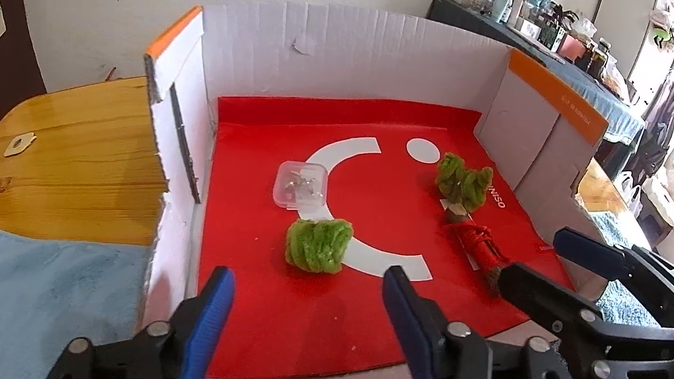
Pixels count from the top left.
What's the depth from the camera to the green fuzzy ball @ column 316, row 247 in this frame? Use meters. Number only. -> 0.147
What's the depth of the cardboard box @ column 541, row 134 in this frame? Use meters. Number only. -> 0.191
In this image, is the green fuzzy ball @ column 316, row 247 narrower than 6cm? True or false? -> True.
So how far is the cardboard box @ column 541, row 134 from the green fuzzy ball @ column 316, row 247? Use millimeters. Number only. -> 215
